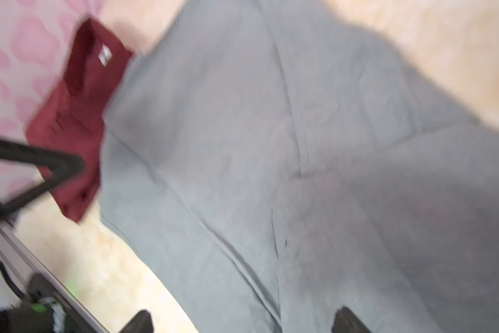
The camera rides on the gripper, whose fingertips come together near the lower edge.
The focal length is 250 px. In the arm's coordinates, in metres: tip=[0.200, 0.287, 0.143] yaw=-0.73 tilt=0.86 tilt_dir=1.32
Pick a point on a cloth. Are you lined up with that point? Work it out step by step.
Cloth: pixel (308, 186)
Going straight down, the gripper lands at: (310, 287)
Error right in the picture ≈ 0.003 m
Error up in the picture ≈ 0.081 m
Picture right, in the arm's axes = (cos(yaw), sin(yaw)) = (cos(-0.73), sin(-0.73)) = (0.745, -0.667)
Picture up, in the arm's axes = (-sin(yaw), cos(yaw)) = (0.667, 0.745)
Move = error right · picture right + error up · picture up = 0.003 · (0.745, -0.667) + 0.081 · (0.667, 0.745) = (0.056, 0.058) m
New position = tip + move = (0.200, 0.287) + (0.056, 0.058) = (0.256, 0.345) m
Distance to move = √(0.056² + 0.058²) = 0.081 m
Lined up (within 0.02 m)? 0.081 ≥ 0.02, so no
